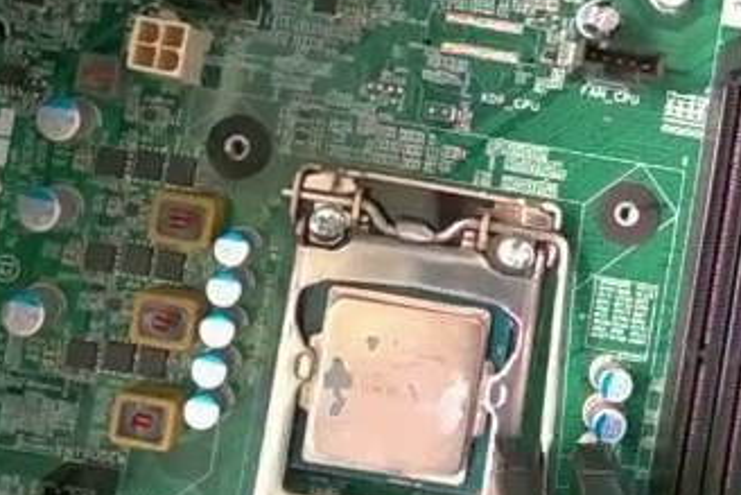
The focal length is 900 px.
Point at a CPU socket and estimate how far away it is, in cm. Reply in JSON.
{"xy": [421, 283], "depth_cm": 16.3}
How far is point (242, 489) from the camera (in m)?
0.165
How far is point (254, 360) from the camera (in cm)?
16.4
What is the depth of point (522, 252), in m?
0.167
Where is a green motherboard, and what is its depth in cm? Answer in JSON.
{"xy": [391, 46], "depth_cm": 17.0}
